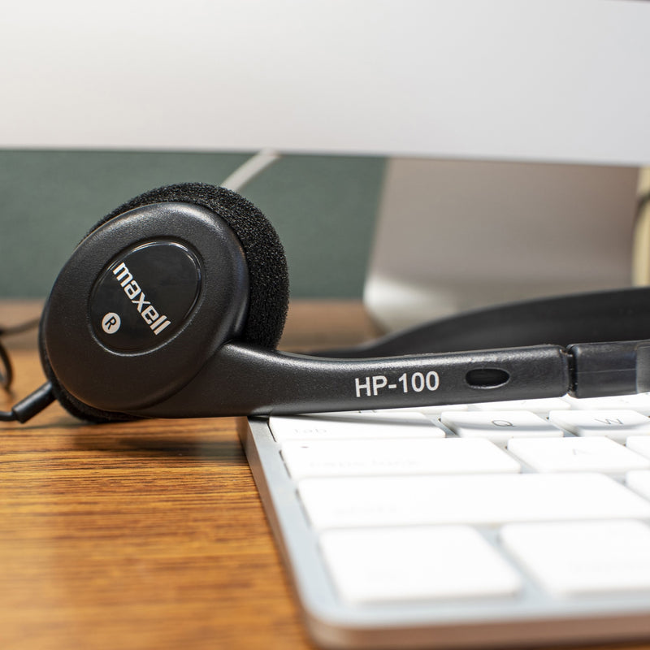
A gripper closing on the headphone ear cup at 251,273 needs an opening of about 2.2 in.
Taking the black plastic headphone arm at 364,382 and the round black ear piece at their real sizes, the bigger is the black plastic headphone arm.
Seen from the camera, the round black ear piece lies at a depth of 8.4 in.
The black plastic headphone arm at 364,382 is at a depth of 8.3 in.
